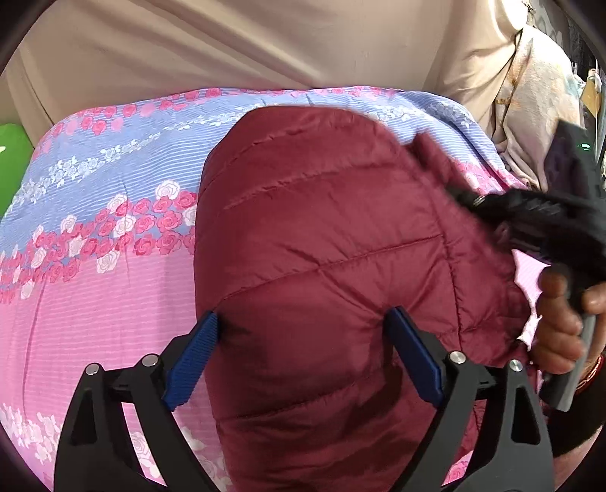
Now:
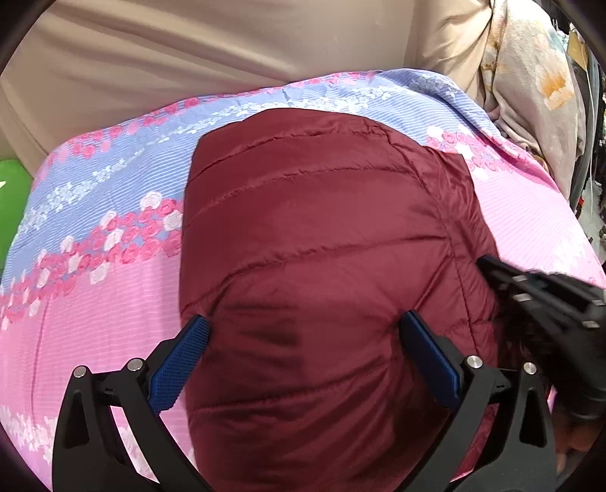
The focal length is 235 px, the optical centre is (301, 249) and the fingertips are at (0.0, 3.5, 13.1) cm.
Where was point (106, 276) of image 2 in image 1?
[116, 266]
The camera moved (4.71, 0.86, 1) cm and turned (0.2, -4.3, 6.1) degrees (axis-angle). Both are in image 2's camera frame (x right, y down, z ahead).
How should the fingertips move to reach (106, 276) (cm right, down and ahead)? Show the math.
Same point in image 1: (116, 266)
Lens distortion: too large to triangulate
Depth by eye ~ 21.3 cm
Right of the camera ~ -24.2 cm
Down from the camera ~ 3.4 cm
Offset = (right, down, depth) - fingertips = (-24.2, 3.4, 21.3) - (0.0, 3.5, 13.1) = (-24.2, -0.1, 8.2) cm
Between the fingers? no
